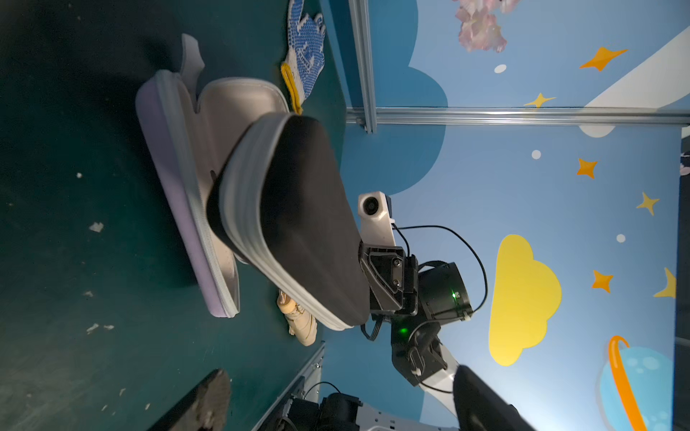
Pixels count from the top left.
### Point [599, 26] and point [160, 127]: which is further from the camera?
point [599, 26]

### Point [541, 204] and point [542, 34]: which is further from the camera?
point [541, 204]

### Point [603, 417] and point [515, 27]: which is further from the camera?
point [603, 417]

